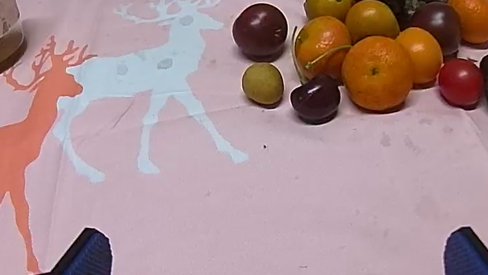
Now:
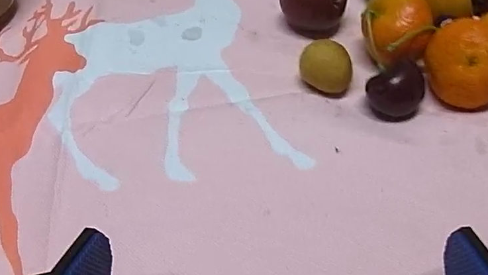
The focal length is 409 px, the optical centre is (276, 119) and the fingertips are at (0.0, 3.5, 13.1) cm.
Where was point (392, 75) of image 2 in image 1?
[310, 87]
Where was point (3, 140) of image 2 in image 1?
[18, 149]
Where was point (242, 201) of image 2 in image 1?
[191, 186]
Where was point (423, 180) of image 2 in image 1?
[331, 168]
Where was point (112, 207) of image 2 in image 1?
[99, 194]
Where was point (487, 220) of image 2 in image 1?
[385, 201]
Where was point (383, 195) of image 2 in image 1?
[297, 179]
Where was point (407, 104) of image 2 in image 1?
[324, 109]
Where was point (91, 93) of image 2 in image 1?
[85, 113]
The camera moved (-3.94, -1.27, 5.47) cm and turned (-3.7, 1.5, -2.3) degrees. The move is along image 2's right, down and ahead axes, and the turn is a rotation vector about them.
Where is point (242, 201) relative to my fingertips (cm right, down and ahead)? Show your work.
In image 1: (191, 186)
Lens distortion: small
Without the rotation = (191, 186) rotated by (3.7, -1.5, 2.3) degrees = (178, 156)
Shift in x = 178 - 242 = -64 px
Pixels from centre = 178 - 276 = -98 px
Depth = (focal length · move right - pixels from centre · move ahead) / shift = (409 · (-3.94) - (-98) · 5.47) / (-64) = (-1611.46 - (-536.06)) / (-64) = -1075.4 / (-64) = 16.8 cm
Right of the camera = (x - centre x) · depth / focal length = (242 - 276) · 16.8 / 409 = -1.4 cm
Down from the camera = (y - centre y) · depth / focal length = (201 - 119) · 16.8 / 409 = 3.4 cm
From the fingertips = (right, down, depth) - fingertips = (-1.4, 3.4, 16.8) - (0.0, 3.5, 13.1) = (-1.4, -0.1, 3.7) cm
Would the fingertips close on that exact spot? no
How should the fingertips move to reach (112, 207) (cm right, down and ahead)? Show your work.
In image 1: (99, 194)
Lens distortion: large, but it mostly cancels out here
Without the rotation = (99, 194) rotated by (3.7, -1.5, 2.3) degrees = (85, 160)
Shift in y = 160 - 207 = -47 px
Pixels from centre = 160 - 119 = 41 px
Depth = (focal length · move down - pixels from centre · move ahead) / shift = (409 · (-1.27) - 41 · 5.47) / (-47) = (-519.43 - 224.27) / (-47) = -743.7 / (-47) = 15.8 cm
Right of the camera ≈ -6.8 cm
Down from the camera ≈ 3.7 cm
From the fingertips = (right, down, depth) - fingertips = (-6.8, 3.7, 15.8) - (0.0, 3.5, 13.1) = (-6.8, 0.2, 2.7) cm
Would the fingertips close on that exact spot? no
